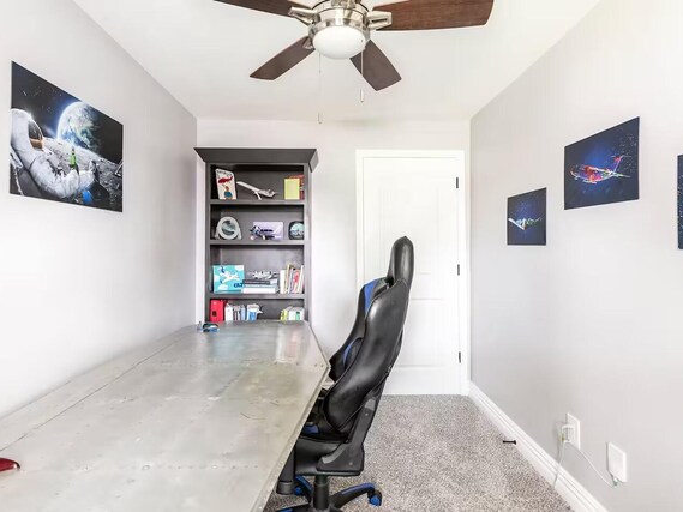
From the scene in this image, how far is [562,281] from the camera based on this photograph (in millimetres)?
1978

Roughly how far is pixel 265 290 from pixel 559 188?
6.85 ft

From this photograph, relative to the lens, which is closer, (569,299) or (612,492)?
(612,492)

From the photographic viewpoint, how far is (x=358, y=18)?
127 cm

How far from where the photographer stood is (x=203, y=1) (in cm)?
168

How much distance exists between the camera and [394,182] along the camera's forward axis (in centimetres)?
331

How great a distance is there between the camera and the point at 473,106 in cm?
297

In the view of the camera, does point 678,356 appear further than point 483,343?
No

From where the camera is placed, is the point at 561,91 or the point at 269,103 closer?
the point at 561,91

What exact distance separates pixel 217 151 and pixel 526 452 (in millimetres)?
2825

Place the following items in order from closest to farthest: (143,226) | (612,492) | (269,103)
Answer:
(612,492)
(143,226)
(269,103)

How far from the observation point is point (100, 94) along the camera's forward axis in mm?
1881

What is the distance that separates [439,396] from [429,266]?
1082 mm

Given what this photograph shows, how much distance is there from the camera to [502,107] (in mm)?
2697

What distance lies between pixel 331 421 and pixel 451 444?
4.65ft

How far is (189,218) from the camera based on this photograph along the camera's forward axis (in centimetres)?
307

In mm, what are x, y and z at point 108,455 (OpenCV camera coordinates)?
(-535, 458, 892)

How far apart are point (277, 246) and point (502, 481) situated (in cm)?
220

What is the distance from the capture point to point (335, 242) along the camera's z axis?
3.29m

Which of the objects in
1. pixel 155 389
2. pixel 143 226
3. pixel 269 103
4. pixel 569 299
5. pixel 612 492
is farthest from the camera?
pixel 269 103

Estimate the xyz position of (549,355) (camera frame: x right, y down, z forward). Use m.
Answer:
(1.10, 0.53, 2.10)

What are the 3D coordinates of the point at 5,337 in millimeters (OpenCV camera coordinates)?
(-1161, 282, 1335)

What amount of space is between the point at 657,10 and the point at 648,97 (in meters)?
0.30
